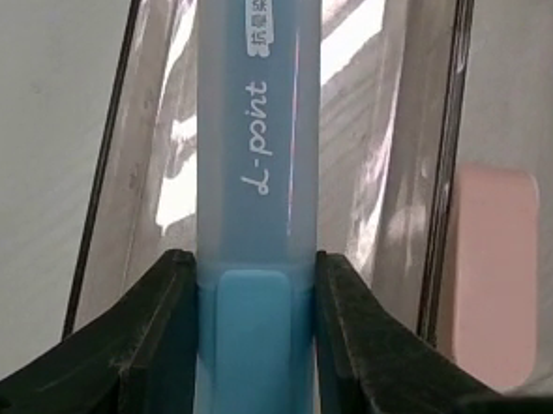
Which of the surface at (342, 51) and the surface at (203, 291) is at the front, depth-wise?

The surface at (203, 291).

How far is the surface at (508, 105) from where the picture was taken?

About 23.5 cm.

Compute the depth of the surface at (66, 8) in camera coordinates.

About 23.2 cm.

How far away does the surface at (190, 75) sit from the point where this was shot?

About 22.9 cm.

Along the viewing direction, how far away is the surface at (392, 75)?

About 23.4 cm.

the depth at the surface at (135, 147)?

About 22.1 cm.

